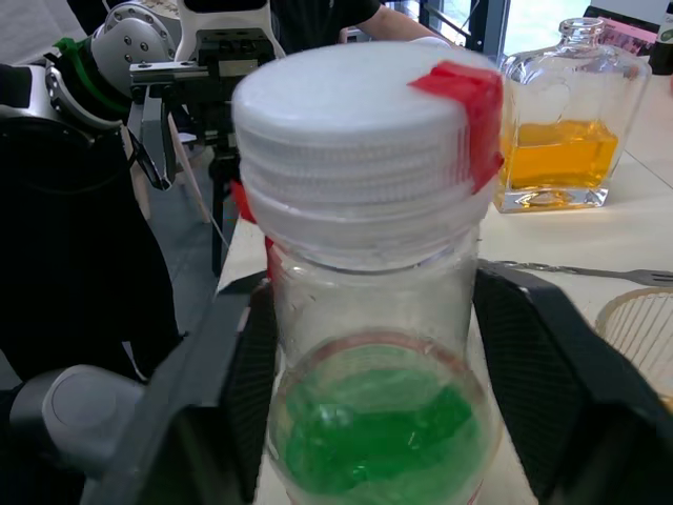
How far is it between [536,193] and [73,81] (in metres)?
0.376

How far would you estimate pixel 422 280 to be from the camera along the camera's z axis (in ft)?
0.236

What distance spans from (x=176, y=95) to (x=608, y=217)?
0.353 m

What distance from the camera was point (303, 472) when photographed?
0.093 meters

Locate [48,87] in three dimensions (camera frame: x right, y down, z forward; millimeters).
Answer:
(-212, -116, 301)

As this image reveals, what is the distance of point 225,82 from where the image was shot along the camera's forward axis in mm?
200

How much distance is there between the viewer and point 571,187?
35.4 centimetres

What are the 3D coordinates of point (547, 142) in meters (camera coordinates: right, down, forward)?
(0.170, -0.084, 0.333)

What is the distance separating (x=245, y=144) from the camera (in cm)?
6.2

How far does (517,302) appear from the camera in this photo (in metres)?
0.075

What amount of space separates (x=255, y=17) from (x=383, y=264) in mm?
193

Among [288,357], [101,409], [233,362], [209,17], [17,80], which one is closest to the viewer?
[233,362]

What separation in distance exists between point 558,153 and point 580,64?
2.61 inches

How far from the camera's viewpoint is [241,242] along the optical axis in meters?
0.349

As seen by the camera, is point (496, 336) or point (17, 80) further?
point (17, 80)

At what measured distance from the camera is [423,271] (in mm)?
70

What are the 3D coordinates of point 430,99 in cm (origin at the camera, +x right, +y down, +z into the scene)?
(1.4, -2.2, 6.1)

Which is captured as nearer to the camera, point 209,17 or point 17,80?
point 209,17

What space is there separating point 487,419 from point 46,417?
1.300 feet

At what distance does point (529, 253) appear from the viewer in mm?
327

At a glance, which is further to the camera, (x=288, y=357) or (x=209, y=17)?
(x=209, y=17)

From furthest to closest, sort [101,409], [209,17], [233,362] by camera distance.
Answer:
1. [101,409]
2. [209,17]
3. [233,362]

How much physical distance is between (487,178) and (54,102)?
1.129 feet
